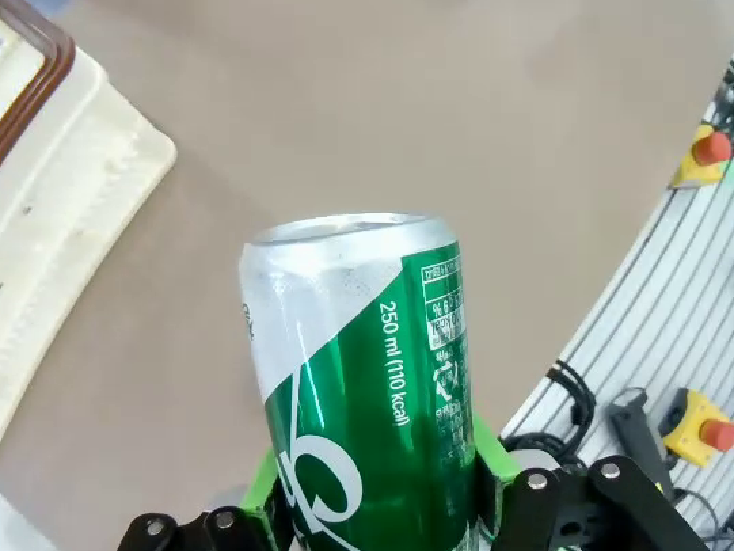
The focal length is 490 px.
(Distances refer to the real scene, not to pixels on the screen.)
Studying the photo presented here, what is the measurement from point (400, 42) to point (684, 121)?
1.075ft

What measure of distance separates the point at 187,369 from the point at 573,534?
0.341 metres

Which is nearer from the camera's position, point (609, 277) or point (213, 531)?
point (213, 531)

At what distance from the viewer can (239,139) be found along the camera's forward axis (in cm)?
39.1

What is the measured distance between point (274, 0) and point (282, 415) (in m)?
0.413

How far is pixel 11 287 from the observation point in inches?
10.45

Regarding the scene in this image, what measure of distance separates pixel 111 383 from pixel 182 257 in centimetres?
12.4

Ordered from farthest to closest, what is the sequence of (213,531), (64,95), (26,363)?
1. (26,363)
2. (64,95)
3. (213,531)

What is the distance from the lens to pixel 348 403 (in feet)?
0.332

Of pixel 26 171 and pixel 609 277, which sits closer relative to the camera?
pixel 26 171

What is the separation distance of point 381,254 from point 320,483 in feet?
0.177

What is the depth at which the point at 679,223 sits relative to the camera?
558 millimetres

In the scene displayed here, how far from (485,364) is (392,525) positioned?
0.323 meters

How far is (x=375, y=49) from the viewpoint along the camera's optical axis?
409mm

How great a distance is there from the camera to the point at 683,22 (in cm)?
46.2

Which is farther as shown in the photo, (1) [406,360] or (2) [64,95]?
(2) [64,95]

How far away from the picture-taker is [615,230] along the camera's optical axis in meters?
0.433

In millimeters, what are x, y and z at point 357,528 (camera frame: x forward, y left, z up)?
(105, 2, -59)

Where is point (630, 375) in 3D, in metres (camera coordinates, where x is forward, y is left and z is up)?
(0.523, -0.315, -0.117)

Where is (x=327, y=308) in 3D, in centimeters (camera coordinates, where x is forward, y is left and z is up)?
(10.0, 0.8, -0.7)

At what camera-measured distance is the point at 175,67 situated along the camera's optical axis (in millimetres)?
386

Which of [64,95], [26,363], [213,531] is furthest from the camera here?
[26,363]

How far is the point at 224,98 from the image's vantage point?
39.1 cm
